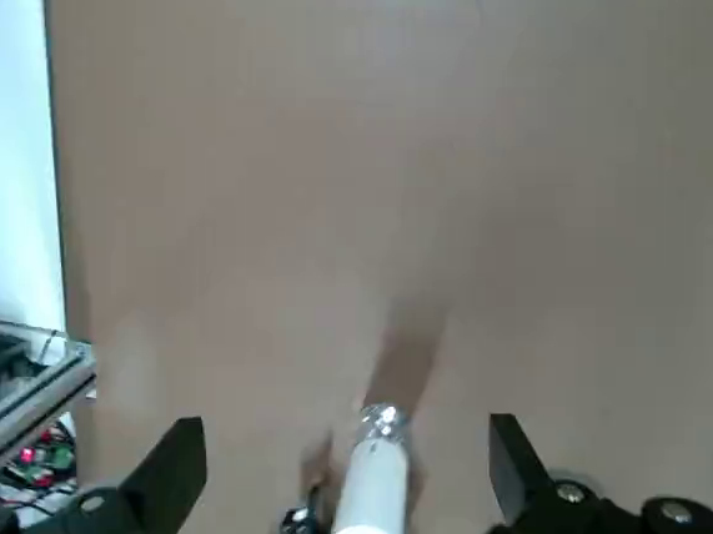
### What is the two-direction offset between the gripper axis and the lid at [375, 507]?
right 0.6 centimetres, down 19.6 centimetres

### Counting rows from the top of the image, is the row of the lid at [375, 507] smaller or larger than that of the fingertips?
larger

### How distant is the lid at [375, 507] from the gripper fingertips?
30.8 centimetres

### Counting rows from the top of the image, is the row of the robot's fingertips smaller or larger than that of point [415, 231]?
larger

